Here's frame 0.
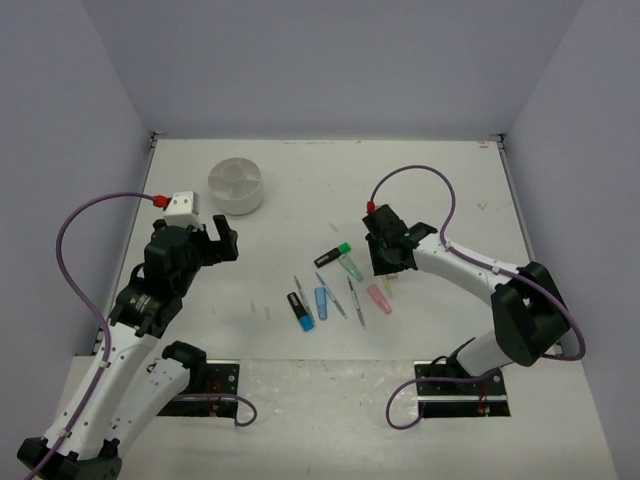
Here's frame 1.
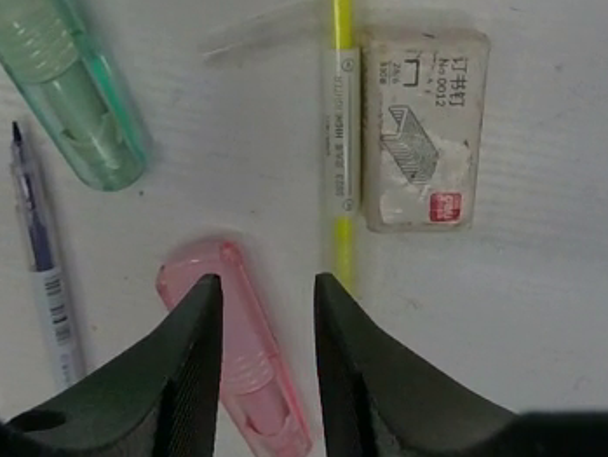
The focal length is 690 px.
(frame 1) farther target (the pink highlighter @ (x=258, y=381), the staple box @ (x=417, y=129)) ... The pink highlighter
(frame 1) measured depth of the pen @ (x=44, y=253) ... 20.6 centimetres
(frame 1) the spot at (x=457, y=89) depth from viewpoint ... 17.7 centimetres
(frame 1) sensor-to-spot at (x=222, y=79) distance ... 19.0 centimetres
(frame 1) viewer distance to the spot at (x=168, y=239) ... 21.1 centimetres
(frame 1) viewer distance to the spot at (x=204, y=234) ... 21.0 centimetres
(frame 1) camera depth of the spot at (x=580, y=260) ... 21.6 centimetres
